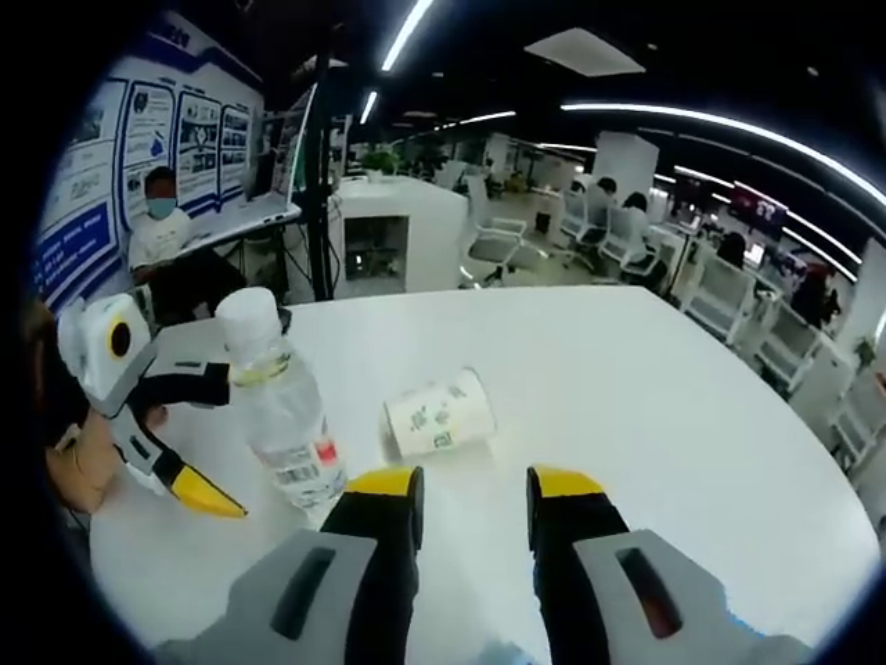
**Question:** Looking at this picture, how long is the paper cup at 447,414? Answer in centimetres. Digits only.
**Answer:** 8.8

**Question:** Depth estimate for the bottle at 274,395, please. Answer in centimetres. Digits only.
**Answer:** 12.1

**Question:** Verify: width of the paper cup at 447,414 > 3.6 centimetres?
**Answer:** Yes

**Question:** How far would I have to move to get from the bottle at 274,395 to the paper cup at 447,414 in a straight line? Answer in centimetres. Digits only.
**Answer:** 14.6

